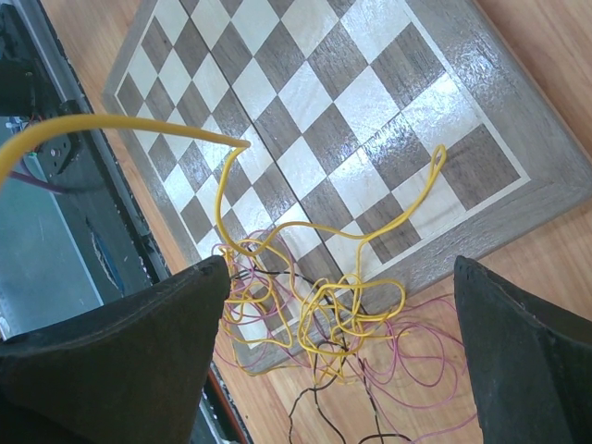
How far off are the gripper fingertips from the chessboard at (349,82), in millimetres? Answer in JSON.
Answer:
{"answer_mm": 116}
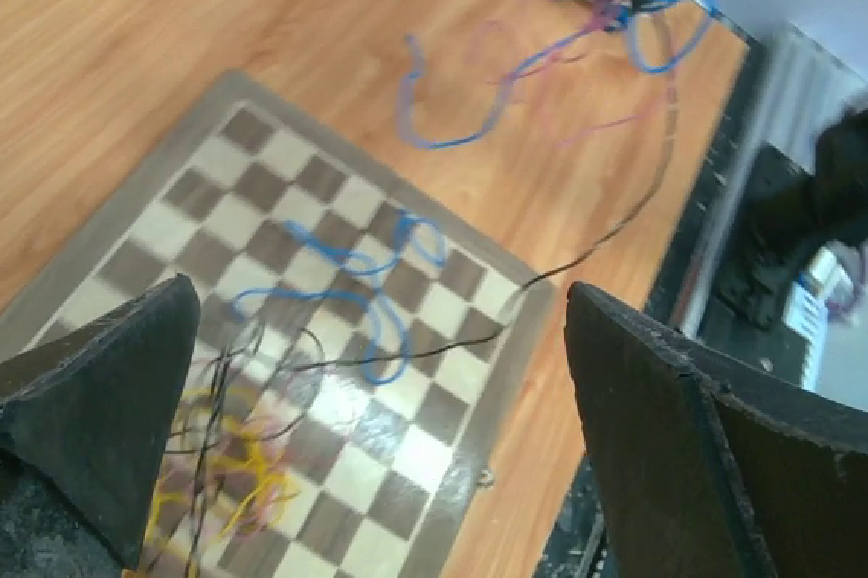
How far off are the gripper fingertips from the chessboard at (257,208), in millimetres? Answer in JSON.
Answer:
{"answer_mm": 293}
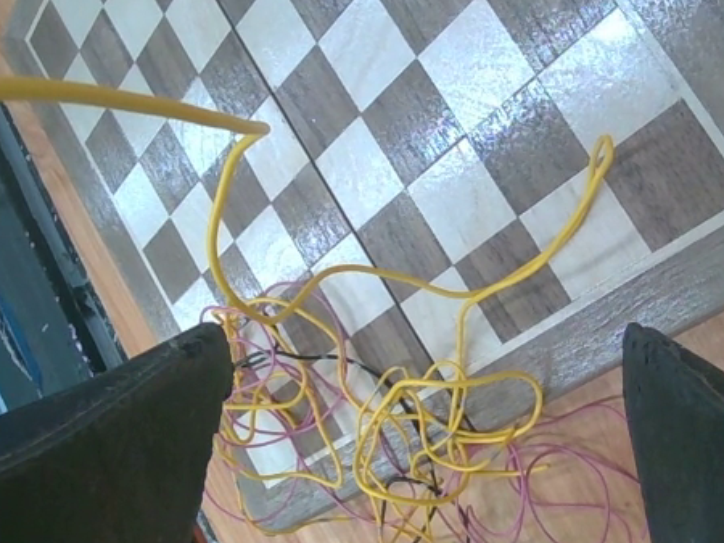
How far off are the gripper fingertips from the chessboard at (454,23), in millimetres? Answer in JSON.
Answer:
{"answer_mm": 111}
